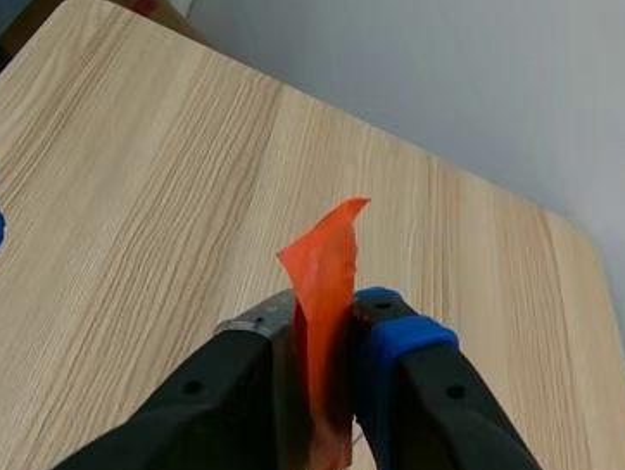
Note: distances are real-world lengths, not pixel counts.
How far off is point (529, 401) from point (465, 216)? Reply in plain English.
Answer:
Approximately 215 millimetres.
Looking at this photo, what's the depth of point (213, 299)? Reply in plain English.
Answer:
Point (213, 299) sits about 490 millimetres away.
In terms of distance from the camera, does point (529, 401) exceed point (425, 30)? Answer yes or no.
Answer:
no
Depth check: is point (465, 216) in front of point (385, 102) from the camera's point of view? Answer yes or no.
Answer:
yes
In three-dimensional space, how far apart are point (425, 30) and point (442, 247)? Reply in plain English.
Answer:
The distance is about 312 millimetres.
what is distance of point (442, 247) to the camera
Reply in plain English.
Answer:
Roughly 638 millimetres.
